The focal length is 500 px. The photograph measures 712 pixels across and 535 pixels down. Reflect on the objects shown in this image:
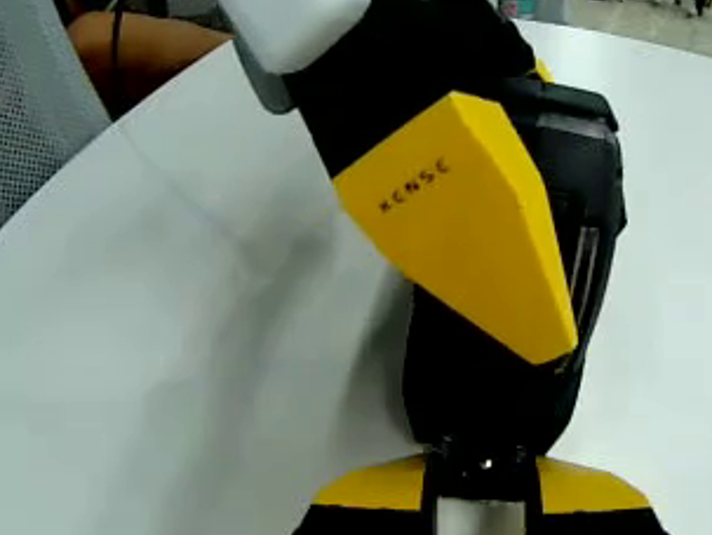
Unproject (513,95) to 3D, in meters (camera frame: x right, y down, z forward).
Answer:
(0.034, -0.039, 0.102)

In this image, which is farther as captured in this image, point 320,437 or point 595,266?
point 320,437

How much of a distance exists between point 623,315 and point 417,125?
133 mm

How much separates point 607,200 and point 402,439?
0.091 meters

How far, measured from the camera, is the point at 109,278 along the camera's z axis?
0.657 ft

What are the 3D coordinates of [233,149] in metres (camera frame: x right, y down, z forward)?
(-0.071, -0.064, 0.271)

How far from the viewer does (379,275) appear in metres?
0.192

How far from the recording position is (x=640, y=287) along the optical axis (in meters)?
0.173

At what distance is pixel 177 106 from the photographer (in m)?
0.320

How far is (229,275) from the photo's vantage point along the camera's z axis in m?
0.198

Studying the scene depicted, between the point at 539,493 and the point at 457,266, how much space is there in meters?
0.049

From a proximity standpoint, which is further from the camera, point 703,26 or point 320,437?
point 703,26

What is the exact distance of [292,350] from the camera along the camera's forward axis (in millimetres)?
169

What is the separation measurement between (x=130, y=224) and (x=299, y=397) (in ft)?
0.433

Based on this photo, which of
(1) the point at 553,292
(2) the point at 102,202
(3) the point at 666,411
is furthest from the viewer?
(2) the point at 102,202

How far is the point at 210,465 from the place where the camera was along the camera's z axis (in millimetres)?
139

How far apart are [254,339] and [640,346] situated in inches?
5.41

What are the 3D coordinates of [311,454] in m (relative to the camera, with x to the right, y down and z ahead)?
(-0.015, 0.055, 0.141)

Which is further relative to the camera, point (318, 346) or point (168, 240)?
point (168, 240)

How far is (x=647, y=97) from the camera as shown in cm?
30.2

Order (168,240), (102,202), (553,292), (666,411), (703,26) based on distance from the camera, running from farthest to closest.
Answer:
1. (703,26)
2. (102,202)
3. (168,240)
4. (666,411)
5. (553,292)

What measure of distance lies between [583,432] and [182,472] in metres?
0.124

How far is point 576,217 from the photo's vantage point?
0.094 m
